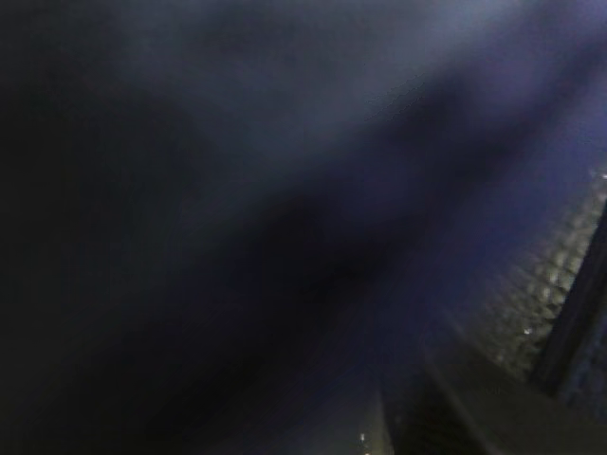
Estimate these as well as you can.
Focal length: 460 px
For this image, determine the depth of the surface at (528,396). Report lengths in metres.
Somewhere near 0.07 m.
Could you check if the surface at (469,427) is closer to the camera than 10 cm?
yes
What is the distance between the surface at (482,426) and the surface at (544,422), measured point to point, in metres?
Roughly 0.01 m.
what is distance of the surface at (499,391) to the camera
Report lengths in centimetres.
Roughly 7 cm.
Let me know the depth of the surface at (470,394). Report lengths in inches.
That's 3 in.
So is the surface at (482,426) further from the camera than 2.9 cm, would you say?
yes
